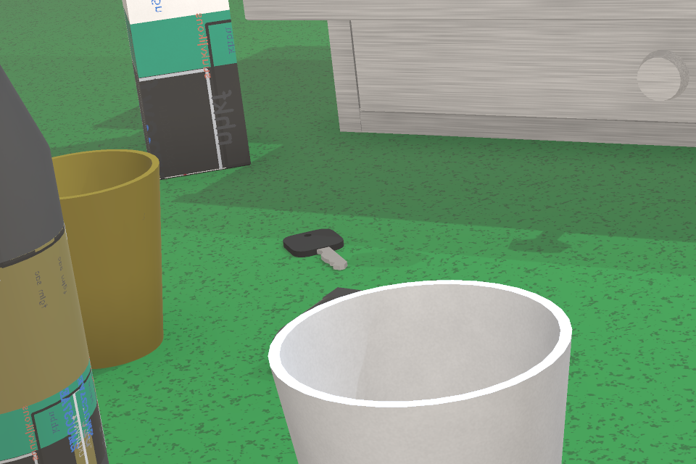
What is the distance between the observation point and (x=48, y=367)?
0.413 m

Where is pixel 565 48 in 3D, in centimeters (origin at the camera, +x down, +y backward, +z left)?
(-10.4, -81.2, -12.4)

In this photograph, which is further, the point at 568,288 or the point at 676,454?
the point at 568,288

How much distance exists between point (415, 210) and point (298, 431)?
40.0 centimetres

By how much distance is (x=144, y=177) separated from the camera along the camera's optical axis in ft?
1.929

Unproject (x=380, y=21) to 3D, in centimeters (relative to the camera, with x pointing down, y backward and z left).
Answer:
(-12.7, -86.5, -2.0)

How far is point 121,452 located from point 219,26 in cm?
37.0

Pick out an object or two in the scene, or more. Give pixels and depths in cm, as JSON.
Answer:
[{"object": "key", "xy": [317, 246], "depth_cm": 71.2}]

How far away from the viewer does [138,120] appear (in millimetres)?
1007

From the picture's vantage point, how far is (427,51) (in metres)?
0.857

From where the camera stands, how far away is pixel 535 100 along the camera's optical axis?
833mm

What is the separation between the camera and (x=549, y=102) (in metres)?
0.829

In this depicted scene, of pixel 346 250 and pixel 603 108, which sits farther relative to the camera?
pixel 603 108

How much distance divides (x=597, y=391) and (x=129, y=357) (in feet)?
0.657

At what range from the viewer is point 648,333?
57.9 cm

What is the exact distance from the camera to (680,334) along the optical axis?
57.5 centimetres

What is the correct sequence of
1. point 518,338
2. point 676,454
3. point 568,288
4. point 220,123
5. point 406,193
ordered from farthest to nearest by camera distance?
1. point 220,123
2. point 406,193
3. point 568,288
4. point 676,454
5. point 518,338

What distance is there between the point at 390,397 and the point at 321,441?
63mm
